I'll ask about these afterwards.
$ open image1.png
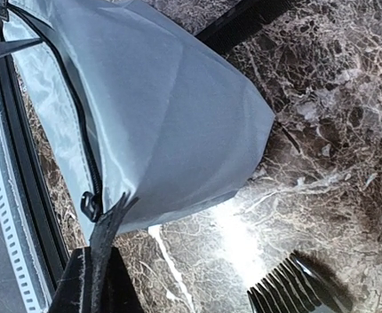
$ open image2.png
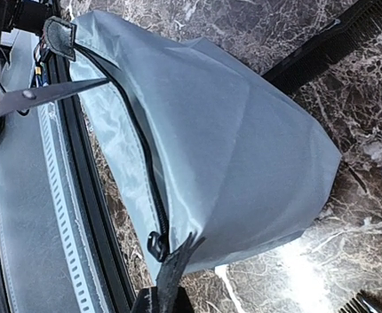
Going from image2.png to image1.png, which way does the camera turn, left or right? Right.
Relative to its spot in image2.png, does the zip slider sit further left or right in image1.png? Left.
